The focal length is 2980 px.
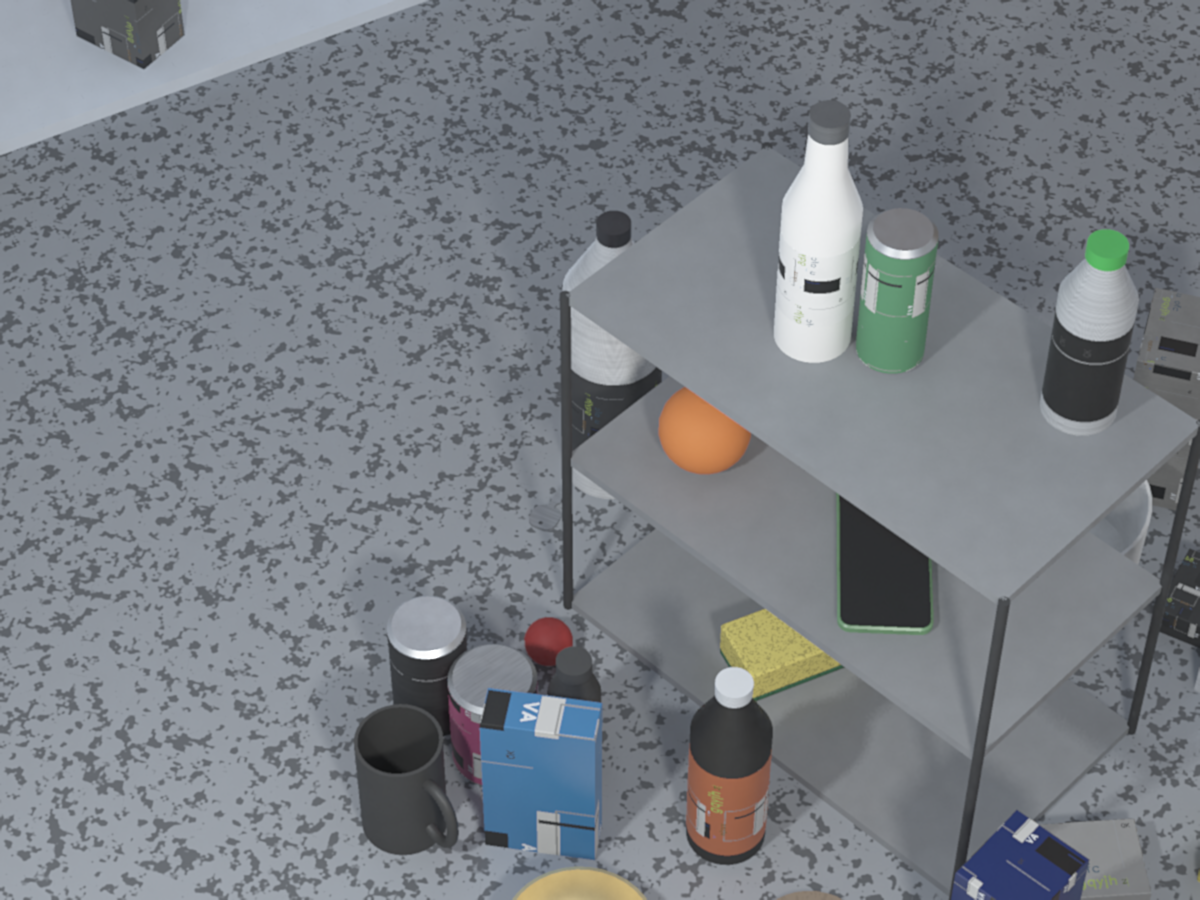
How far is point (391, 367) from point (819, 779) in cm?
61.5

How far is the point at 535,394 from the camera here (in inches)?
110.92

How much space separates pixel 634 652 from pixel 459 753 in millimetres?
198

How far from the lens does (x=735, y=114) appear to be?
3.074 m

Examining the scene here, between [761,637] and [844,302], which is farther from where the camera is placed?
[761,637]

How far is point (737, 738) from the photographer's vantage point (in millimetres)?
2353

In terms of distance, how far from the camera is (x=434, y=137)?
305.1 cm

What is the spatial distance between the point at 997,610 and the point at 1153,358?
52.2 cm

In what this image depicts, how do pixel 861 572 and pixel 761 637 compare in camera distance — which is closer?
pixel 861 572

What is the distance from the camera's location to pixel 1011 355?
231.0cm

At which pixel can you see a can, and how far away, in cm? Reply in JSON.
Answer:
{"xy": [425, 653], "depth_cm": 246.4}

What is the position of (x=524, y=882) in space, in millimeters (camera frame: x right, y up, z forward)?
(-62, -357, 2460)

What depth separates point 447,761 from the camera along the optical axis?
8.331 feet

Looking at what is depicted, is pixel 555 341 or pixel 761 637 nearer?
pixel 761 637

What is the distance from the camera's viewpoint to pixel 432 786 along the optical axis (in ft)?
7.885

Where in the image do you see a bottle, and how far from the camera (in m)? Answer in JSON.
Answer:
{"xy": [819, 244], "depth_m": 2.208}

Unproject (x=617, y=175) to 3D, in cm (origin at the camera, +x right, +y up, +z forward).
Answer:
(1.8, 27.7, 301.4)

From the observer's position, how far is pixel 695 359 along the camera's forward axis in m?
2.306

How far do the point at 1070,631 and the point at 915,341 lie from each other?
28.5 cm
